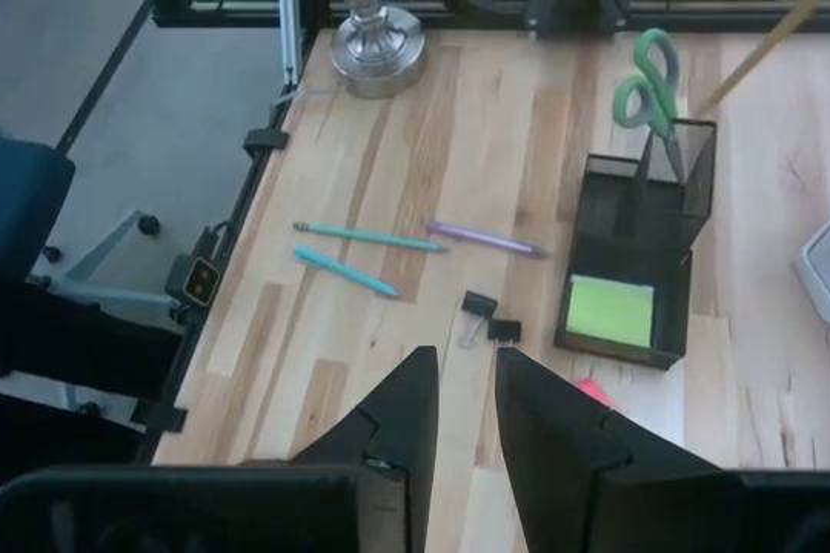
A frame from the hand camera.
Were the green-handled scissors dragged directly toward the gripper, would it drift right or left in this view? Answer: left
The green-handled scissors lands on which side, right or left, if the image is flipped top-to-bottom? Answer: right
